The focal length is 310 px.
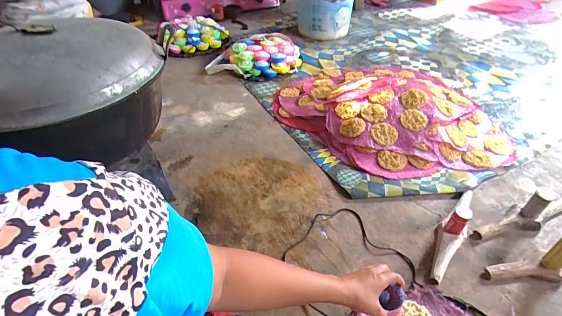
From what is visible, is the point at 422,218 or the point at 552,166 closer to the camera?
the point at 422,218

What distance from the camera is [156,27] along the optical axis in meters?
1.549

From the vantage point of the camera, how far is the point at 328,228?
2.458 feet

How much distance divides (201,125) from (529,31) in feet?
5.548

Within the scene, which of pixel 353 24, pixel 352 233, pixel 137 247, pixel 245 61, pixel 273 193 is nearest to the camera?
pixel 137 247

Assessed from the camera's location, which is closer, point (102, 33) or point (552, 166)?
point (102, 33)

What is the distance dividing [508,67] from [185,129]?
1.366 meters

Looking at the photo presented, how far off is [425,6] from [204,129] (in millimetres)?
1676

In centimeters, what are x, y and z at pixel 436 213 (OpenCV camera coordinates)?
(38.8, 13.9, 78.0)

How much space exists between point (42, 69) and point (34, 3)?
41.87 inches

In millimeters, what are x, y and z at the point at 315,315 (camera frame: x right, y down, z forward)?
(66, 301, 596)

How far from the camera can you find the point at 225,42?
5.078 ft

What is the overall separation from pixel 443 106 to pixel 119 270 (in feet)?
3.333

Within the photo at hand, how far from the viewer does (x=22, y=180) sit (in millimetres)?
160

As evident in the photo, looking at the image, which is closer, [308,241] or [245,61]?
[308,241]

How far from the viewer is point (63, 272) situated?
16.0 centimetres

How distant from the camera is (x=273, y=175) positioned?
2.908 ft

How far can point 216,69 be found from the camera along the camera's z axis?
1295mm

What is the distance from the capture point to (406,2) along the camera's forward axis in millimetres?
2020

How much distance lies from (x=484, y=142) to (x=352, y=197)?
471mm

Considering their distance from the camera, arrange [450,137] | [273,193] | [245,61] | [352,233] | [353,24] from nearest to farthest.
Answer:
[352,233] < [273,193] < [450,137] < [245,61] < [353,24]

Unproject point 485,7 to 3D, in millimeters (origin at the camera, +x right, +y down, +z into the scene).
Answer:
(1233, -910, 1882)

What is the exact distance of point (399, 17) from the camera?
5.964 ft
